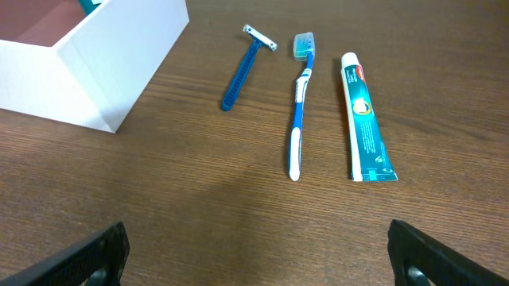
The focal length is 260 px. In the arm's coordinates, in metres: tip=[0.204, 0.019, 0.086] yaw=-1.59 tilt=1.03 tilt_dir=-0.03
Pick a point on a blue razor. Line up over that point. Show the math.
Blue razor: at (260, 40)
Where the gripper would land: (250, 274)
Gap right in the image ≈ 0.009 m
Gap up in the image ≈ 0.241 m
Image right, in the arm's axes = (cos(yaw), sin(yaw)) = (cos(-1.59), sin(-1.59)) = (-0.019, -1.000)
Image up, in the arm's axes = (-sin(yaw), cos(yaw)) = (1.000, -0.019)
Move = gap right * image right + gap up * image up = 0.009 * (-0.019, -1.000) + 0.241 * (1.000, -0.019) = (0.241, -0.014) m
Target = tip + move = (0.204, 0.019) + (0.241, -0.014) = (0.445, 0.005) m
Length of the move = sqrt(0.241^2 + (-0.014)^2) = 0.241 m
Lined up before the move (within 0.02 m)? 0.241 >= 0.02, so no
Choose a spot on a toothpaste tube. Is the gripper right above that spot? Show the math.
Toothpaste tube: at (371, 166)
Where the gripper would land: (250, 274)
Gap right in the image ≈ 0.099 m
Gap up in the image ≈ 0.079 m
Image right, in the arm's axes = (cos(yaw), sin(yaw)) = (cos(-1.59), sin(-1.59)) = (-0.019, -1.000)
Image up, in the arm's axes = (-sin(yaw), cos(yaw)) = (1.000, -0.019)
Move = gap right * image right + gap up * image up = 0.099 * (-0.019, -1.000) + 0.079 * (1.000, -0.019) = (0.077, -0.101) m
Target = tip + move = (0.204, 0.019) + (0.077, -0.101) = (0.281, -0.082) m
Length of the move = sqrt(0.077^2 + (-0.101)^2) = 0.127 m
Lined up (within 0.02 m)? 0.127 >= 0.02, so no
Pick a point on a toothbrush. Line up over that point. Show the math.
Toothbrush: at (305, 40)
Where the gripper would land: (250, 274)
Gap right in the image ≈ 0.061 m
Gap up in the image ≈ 0.244 m
Image right, in the arm's axes = (cos(yaw), sin(yaw)) = (cos(-1.59), sin(-1.59)) = (-0.019, -1.000)
Image up, in the arm's axes = (-sin(yaw), cos(yaw)) = (1.000, -0.019)
Move = gap right * image right + gap up * image up = 0.061 * (-0.019, -1.000) + 0.244 * (1.000, -0.019) = (0.243, -0.066) m
Target = tip + move = (0.204, 0.019) + (0.243, -0.066) = (0.447, -0.047) m
Length of the move = sqrt(0.243^2 + (-0.066)^2) = 0.252 m
Lined up before the move (within 0.02 m)? 0.252 >= 0.02, so no
